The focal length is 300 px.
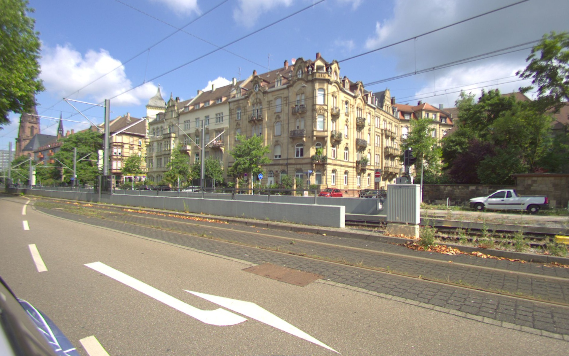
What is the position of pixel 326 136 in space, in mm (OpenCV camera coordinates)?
(6464, -5392, 41024)

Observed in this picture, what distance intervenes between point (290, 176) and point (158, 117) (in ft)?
134

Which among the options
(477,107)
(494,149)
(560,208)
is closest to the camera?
(560,208)

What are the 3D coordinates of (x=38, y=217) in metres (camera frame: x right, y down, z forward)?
(-10.32, 1.66, 12.62)

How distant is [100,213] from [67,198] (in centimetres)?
1368

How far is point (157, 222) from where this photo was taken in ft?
35.4

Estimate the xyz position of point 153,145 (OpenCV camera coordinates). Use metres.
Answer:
(-29.78, -7.21, 69.56)

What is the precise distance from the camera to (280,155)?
45.1 meters

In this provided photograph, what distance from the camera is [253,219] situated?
10.7m

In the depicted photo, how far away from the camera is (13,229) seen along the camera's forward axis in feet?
30.3

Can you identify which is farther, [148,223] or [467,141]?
[467,141]

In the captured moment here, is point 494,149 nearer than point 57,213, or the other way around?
point 57,213

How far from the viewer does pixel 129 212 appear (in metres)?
15.1

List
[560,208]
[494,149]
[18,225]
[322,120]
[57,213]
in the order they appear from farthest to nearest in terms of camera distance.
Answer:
1. [322,120]
2. [494,149]
3. [560,208]
4. [57,213]
5. [18,225]

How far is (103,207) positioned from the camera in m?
18.1

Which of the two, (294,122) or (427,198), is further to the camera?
(294,122)

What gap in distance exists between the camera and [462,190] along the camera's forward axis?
2480 cm

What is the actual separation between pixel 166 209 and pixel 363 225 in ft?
31.5

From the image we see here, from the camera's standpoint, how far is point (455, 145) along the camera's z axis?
3120 cm

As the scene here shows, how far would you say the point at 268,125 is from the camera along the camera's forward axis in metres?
46.9

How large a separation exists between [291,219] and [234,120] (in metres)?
44.5

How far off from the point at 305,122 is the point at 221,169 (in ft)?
52.3

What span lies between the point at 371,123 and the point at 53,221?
5170 cm
